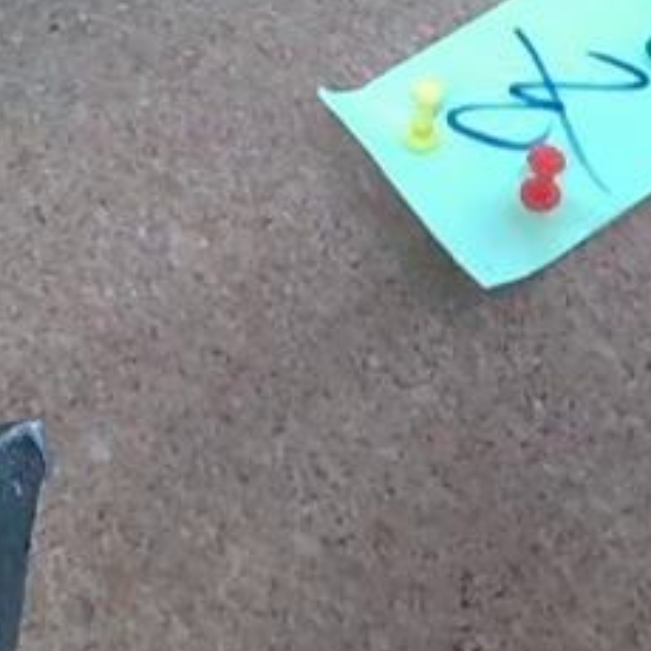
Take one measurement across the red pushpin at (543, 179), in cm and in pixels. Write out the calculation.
Physical span ≈ 1.3 cm
Edges: (539, 210), (549, 143)
Span in the image = √((549 - 539)² + (210 - 143)²) = 68 px
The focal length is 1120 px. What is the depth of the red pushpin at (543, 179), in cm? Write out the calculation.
Depth = focal length × physical span / span in the image = 1120 × 1.3 / 68 = 21.4 cm
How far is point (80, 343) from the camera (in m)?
0.20
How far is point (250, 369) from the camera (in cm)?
19.7
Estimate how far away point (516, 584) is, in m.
0.18
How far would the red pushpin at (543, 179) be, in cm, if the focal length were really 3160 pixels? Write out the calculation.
Depth = focal length × physical span / span in the image = 3160 × 1.3 / 68 = 60.4 cm
